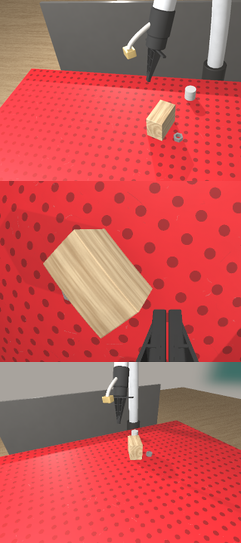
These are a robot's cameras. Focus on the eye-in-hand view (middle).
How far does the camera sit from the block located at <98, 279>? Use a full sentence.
Measured from the camera, the block located at <98, 279> is 19 cm away.
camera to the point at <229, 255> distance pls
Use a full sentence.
The point at <229, 255> lies at roughly 22 cm from the camera.
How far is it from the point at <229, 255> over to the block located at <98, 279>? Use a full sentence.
From the point at <229, 255> to the block located at <98, 279> it is 15 cm.
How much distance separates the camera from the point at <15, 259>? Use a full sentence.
Measured from the camera, the point at <15, 259> is 32 cm away.
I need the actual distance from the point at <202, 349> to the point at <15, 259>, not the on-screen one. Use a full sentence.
Taking depth into account, the point at <202, 349> and the point at <15, 259> are 32 cm apart.
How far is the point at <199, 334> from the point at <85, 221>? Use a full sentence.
Going straight from the point at <199, 334> to the point at <85, 221> covers 21 cm.
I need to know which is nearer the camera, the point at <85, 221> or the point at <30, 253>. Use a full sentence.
When the point at <85, 221> and the point at <30, 253> are compared by distance to the camera, the closer is the point at <85, 221>.
